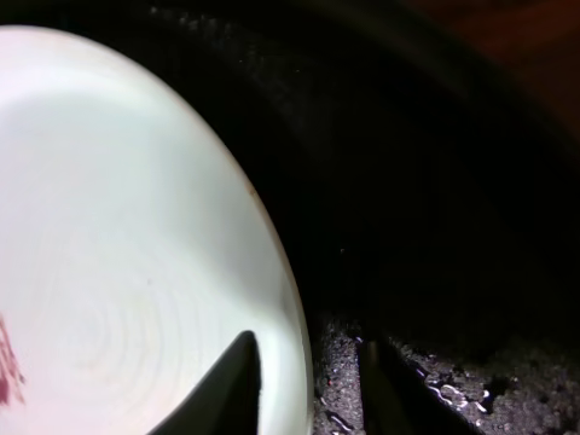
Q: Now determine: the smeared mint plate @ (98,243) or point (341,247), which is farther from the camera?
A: smeared mint plate @ (98,243)
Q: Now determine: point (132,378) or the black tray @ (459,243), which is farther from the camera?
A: point (132,378)
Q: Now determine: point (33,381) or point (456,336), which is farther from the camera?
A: point (33,381)
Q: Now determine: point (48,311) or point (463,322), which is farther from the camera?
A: point (48,311)
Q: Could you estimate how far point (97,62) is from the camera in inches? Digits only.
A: 4.5
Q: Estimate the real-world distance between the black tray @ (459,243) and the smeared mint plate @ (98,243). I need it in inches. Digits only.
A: 4.3
